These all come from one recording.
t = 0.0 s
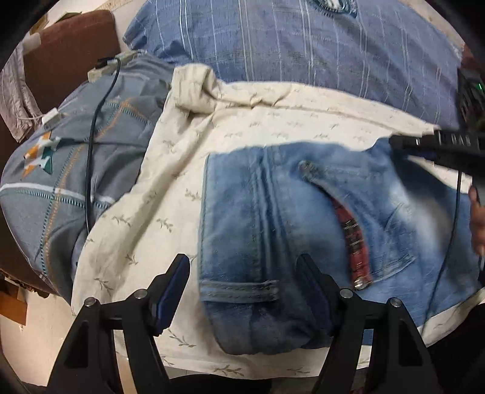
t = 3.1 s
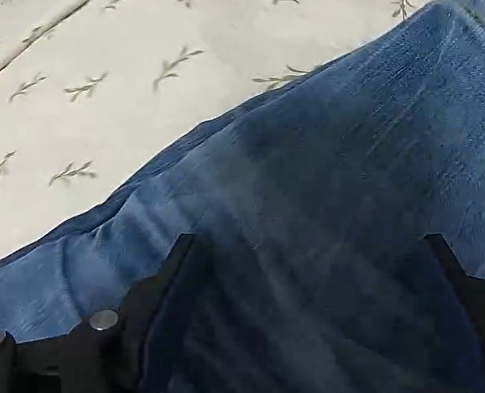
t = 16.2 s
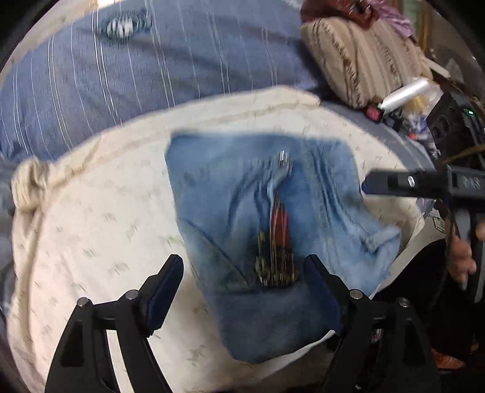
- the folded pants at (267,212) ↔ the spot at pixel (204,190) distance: 2.3 inches.
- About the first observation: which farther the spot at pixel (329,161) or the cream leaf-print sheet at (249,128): The cream leaf-print sheet at (249,128).
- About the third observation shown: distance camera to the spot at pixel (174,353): 5.0 inches.
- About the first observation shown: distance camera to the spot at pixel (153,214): 7.8 inches.
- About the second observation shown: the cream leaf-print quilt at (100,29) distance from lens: 7.8 inches.
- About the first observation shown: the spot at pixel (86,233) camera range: 6.0 inches.
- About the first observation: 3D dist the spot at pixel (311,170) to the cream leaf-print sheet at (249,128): 6.6 inches.
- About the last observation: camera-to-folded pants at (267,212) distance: 5.7 inches.
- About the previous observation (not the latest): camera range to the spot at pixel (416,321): 3.9 inches.
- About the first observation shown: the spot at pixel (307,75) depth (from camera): 13.5 inches.
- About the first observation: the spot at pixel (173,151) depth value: 9.3 inches.
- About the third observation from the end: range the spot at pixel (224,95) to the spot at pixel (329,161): 10.5 inches.
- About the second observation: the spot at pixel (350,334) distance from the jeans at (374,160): 2.1 inches.
